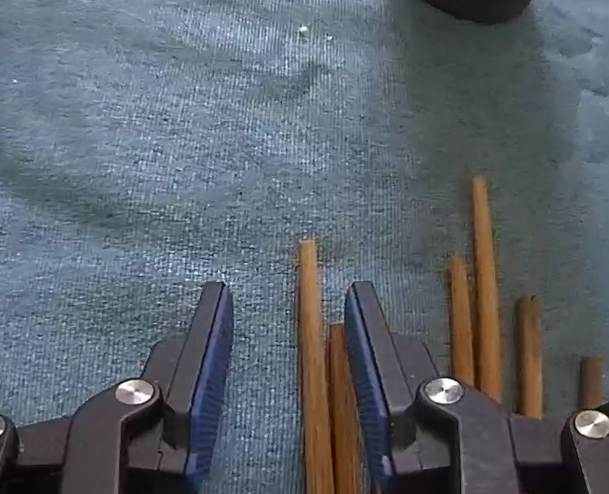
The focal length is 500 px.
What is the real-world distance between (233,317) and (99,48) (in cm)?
9.7

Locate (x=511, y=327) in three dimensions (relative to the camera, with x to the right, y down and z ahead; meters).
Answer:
(0.066, 0.027, 0.149)

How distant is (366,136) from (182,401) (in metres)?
0.11

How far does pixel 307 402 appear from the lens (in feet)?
0.42

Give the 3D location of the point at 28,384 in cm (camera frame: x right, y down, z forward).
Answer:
(-7.3, 4.0, 11.6)

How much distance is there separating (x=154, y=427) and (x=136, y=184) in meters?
0.08

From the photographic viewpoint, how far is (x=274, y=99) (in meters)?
0.15

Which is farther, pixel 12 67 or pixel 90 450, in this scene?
pixel 12 67

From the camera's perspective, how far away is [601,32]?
201 millimetres

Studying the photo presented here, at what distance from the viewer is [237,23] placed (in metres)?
0.16

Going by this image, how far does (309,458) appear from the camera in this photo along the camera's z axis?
12.5cm

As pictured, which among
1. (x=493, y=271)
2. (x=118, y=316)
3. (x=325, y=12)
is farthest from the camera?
(x=325, y=12)

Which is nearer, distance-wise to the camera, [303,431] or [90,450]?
[90,450]

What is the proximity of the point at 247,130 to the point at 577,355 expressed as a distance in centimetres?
13.5

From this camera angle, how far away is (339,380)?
133 mm

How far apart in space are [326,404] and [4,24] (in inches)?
6.44

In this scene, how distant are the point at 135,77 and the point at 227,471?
0.12 metres

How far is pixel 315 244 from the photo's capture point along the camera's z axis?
14.1 centimetres

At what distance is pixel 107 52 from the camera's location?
0.476 feet

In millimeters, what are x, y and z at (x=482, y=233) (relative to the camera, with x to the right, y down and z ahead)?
(56, -3, 149)

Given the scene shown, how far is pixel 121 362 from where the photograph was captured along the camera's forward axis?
12.4cm

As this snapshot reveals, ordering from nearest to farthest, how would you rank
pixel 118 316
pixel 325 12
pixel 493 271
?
pixel 118 316 → pixel 493 271 → pixel 325 12

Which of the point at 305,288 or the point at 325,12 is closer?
the point at 305,288
